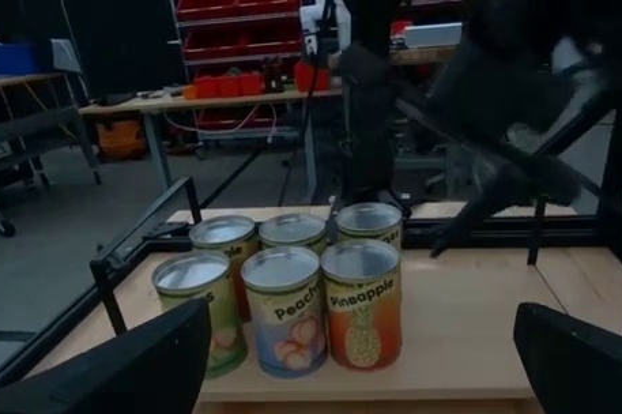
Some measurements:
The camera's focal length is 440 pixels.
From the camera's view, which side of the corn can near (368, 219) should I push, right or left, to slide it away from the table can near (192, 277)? Left
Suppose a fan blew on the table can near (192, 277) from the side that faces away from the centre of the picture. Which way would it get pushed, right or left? Right
